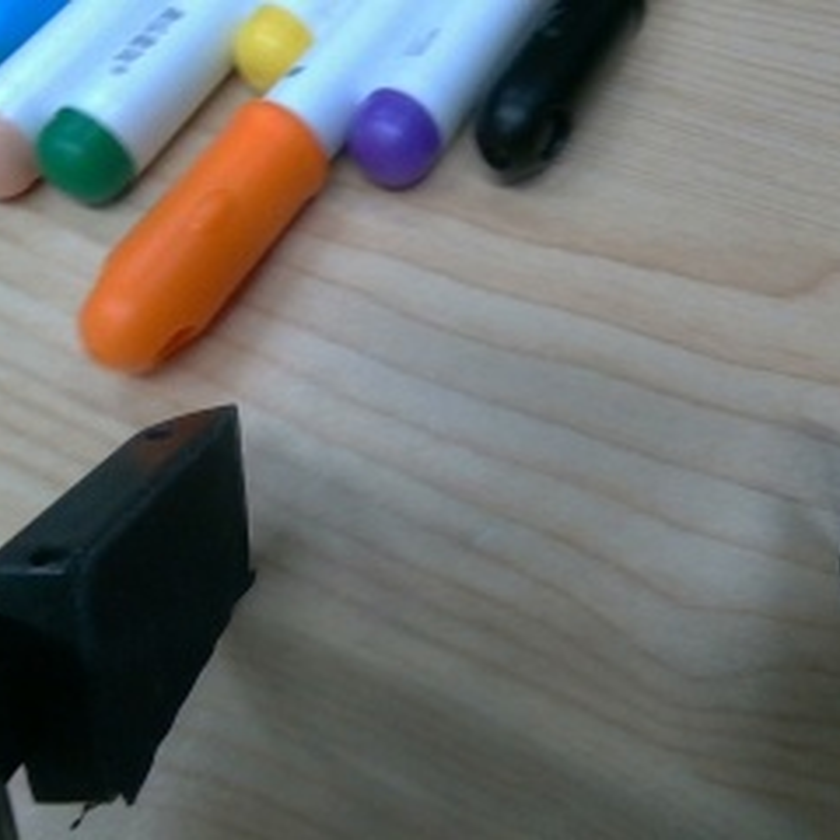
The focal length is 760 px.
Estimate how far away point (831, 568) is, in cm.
10.2
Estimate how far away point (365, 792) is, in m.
0.091
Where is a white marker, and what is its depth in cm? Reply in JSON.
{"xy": [166, 64], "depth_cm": 13.0}
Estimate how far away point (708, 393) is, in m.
0.115
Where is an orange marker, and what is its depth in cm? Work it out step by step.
Position in the image: (180, 260)
Endpoints: (215, 142), (295, 215)
Size in the image = sqrt((295 - 215)^2 + (215 - 142)^2) = 108 px
Actual size ≈ 1.6 cm
Distance from the camera = focal length * actual size / size in the image = 760 * 1.6 / 108 = 11.3 cm
